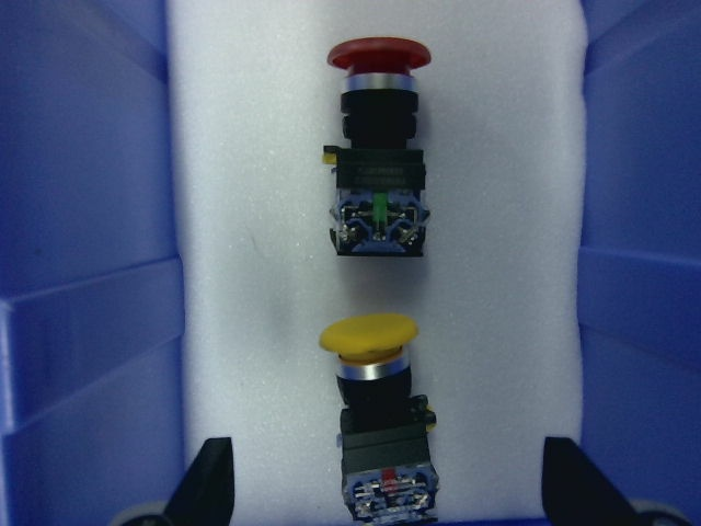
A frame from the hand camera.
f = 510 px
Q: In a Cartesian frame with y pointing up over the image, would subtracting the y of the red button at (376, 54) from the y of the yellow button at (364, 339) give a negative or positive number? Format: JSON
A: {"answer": "negative"}
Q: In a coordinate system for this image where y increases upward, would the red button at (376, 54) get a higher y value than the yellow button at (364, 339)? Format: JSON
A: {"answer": "yes"}
